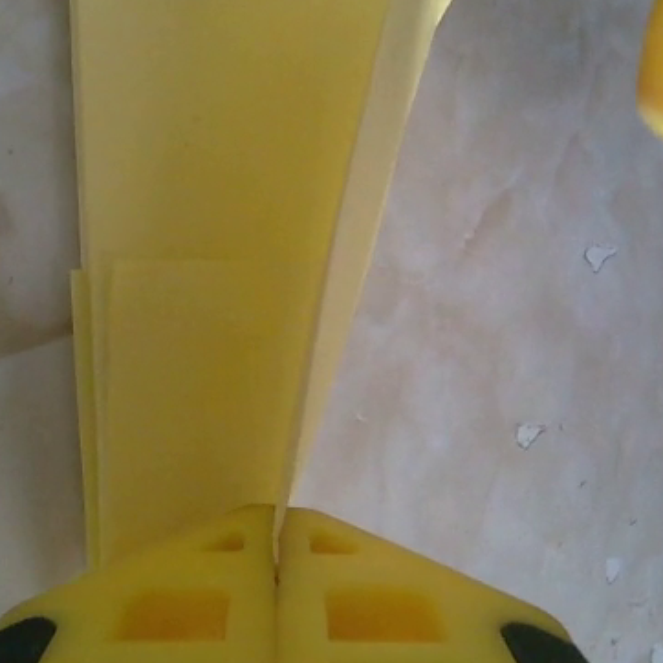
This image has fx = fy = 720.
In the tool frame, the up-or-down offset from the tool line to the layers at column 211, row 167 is 1.8 inches up.
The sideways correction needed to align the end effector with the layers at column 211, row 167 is 0.3 inches to the left.
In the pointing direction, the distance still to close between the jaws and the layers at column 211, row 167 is 0.8 inches.
